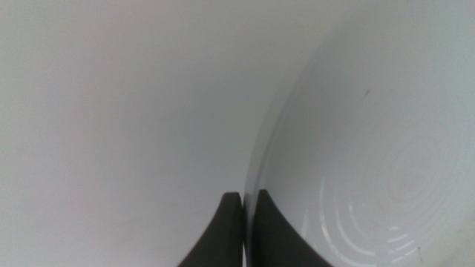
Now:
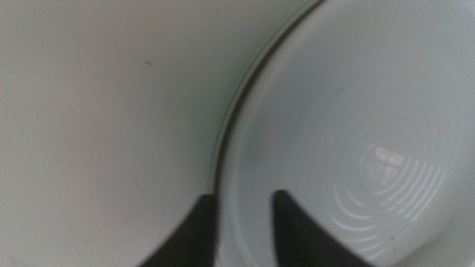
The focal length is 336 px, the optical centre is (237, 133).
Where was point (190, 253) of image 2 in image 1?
on the gripper
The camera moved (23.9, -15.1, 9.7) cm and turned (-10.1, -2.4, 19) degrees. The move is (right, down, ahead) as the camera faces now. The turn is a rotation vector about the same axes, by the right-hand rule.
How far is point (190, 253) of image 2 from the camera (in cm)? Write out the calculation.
In image 1: it moves with the camera, so can't triangulate
Depth by eye ~ 8.1 cm
